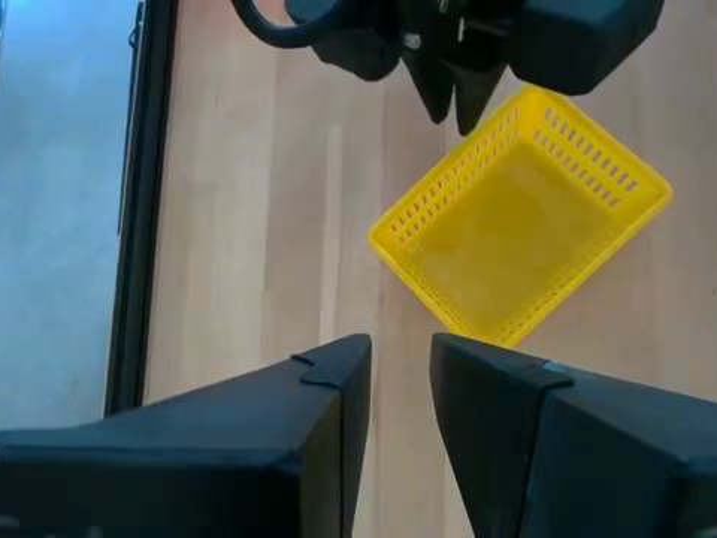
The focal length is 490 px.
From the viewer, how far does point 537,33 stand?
0.691 feet

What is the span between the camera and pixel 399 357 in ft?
1.181

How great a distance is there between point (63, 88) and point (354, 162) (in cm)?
150.8

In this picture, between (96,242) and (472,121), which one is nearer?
(472,121)

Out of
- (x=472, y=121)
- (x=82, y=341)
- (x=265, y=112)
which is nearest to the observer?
(x=472, y=121)

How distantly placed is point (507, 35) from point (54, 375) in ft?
4.899

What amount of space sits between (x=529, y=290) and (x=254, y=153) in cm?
25.0

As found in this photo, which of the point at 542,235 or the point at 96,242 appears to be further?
the point at 96,242

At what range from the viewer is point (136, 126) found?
1.396ft

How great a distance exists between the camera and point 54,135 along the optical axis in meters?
1.469

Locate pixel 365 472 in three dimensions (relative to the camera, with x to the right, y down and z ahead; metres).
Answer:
(0.005, 0.149, 0.351)

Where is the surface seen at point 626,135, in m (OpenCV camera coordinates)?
(0.197, -0.098, 0.354)

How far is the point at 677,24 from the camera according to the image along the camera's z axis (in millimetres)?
360

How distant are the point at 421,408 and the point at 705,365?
192 millimetres

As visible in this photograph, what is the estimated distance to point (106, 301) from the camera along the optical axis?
1.339 metres

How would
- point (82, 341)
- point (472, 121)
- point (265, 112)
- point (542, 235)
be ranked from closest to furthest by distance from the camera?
point (472, 121) < point (542, 235) < point (265, 112) < point (82, 341)

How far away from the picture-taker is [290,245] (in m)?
0.393

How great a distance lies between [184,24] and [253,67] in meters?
0.091

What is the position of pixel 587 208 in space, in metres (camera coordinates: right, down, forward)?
(0.166, -0.044, 0.350)

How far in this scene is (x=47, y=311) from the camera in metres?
1.369

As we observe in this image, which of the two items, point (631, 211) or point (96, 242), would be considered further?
point (96, 242)

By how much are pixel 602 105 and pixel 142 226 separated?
38.1 cm

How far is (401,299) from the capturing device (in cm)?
36.7
